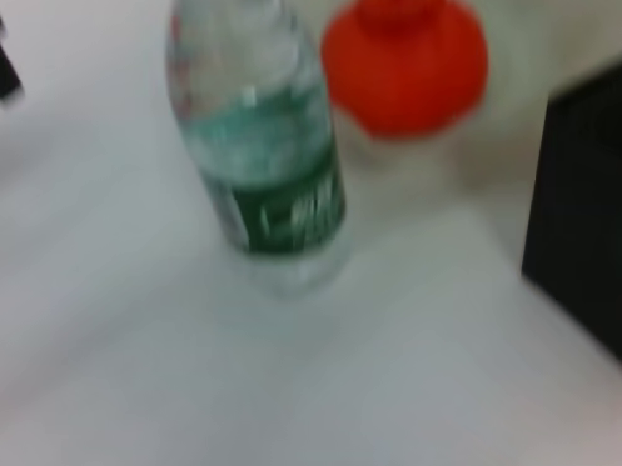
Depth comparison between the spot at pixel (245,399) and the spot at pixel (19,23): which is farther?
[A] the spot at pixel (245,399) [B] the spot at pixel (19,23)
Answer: B
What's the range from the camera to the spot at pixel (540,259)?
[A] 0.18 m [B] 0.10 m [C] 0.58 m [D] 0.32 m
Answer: D
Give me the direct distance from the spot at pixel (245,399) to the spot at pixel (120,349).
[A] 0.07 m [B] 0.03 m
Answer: A
